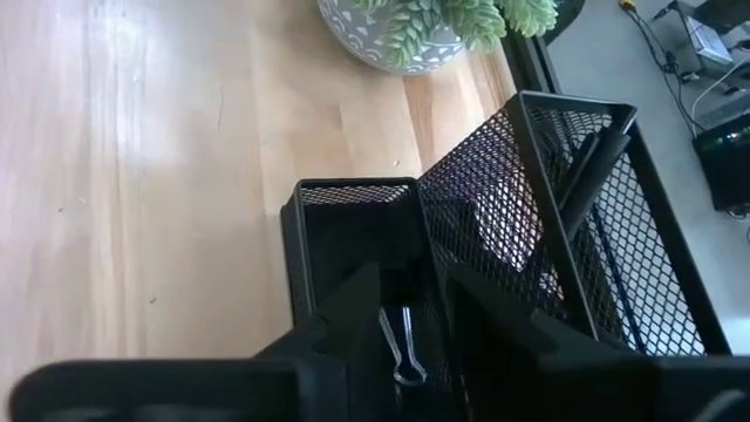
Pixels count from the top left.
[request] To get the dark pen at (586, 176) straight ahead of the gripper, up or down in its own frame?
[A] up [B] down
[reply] A
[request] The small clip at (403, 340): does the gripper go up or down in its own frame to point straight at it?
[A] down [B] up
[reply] A
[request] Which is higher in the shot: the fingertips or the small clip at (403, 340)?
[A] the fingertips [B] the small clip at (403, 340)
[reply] A
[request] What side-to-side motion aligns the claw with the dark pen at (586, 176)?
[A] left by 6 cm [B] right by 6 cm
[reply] B
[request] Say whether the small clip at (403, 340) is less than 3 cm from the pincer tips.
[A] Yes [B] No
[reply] B
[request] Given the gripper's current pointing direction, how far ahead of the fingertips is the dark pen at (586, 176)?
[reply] 3 cm
